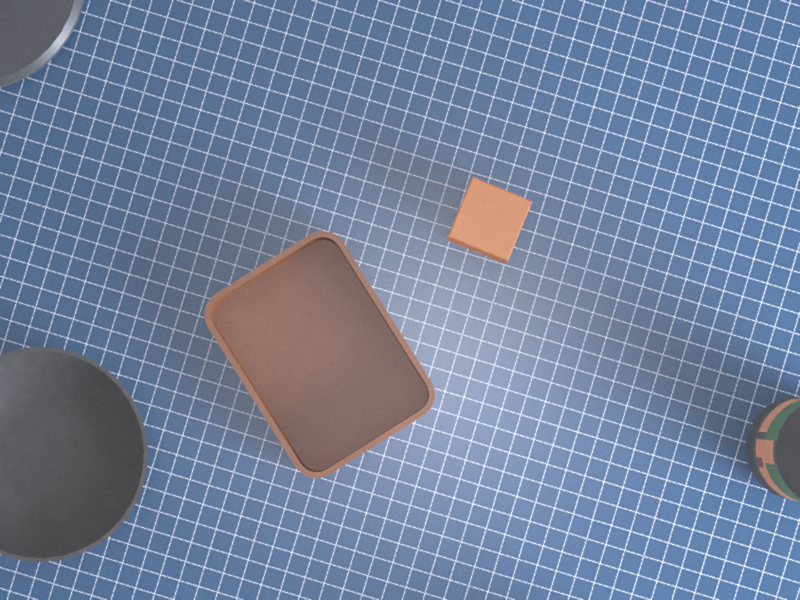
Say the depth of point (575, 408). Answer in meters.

2.00 m

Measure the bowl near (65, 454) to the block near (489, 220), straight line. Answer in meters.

0.36 m

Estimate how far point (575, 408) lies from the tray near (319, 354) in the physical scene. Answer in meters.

0.19 m

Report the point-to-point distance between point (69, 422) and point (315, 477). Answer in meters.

0.19 m

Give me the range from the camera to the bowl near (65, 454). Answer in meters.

1.99 m

